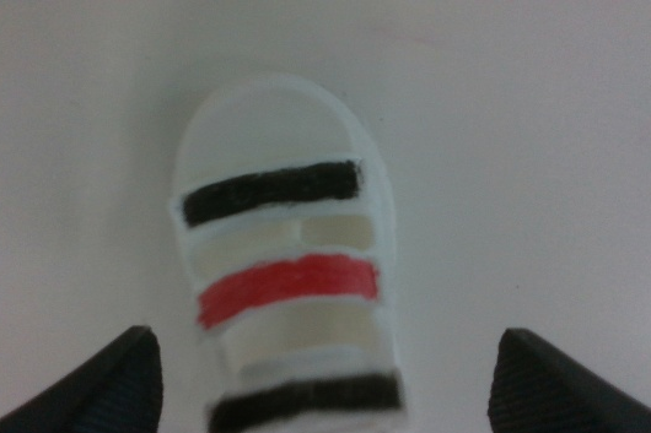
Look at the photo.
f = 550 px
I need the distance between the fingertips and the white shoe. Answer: 25 mm
